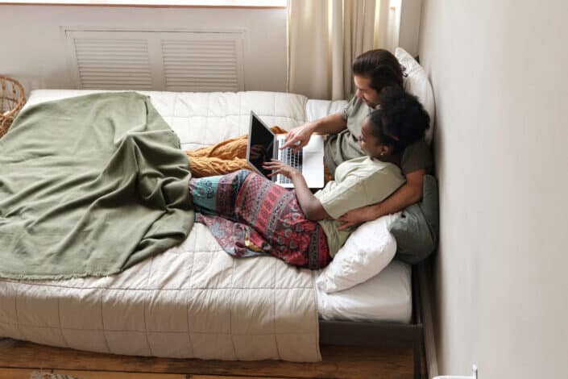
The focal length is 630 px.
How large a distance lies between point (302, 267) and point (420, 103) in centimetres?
67

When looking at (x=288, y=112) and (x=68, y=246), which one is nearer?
(x=68, y=246)

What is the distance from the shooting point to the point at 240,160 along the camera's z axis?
249cm

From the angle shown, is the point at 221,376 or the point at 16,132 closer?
the point at 221,376

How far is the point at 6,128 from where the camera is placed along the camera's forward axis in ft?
9.96

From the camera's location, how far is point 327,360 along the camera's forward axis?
2168mm

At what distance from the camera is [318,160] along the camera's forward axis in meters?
2.50

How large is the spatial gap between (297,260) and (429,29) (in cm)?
103

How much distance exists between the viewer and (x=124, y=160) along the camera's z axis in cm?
242

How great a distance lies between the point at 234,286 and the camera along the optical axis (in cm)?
205

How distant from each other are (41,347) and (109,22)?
65.1 inches

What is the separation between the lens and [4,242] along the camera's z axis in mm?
2158

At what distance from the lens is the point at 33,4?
308 centimetres

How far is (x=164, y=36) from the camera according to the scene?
10.4 feet

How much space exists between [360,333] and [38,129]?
5.25 ft

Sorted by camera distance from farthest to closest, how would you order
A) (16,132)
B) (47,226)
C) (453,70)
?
(16,132) → (47,226) → (453,70)

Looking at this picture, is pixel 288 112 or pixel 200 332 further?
pixel 288 112

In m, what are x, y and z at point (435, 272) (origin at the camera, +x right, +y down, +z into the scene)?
(0.52, 0.28, 2.17)

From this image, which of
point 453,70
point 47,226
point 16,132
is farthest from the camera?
point 16,132

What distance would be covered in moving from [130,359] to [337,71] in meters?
1.62

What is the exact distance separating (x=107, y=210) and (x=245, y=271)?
0.58 metres

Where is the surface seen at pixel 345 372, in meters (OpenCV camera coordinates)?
(0.21, 0.61, 2.13)

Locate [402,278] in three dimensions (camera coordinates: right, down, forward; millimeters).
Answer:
(379, 285, 2031)
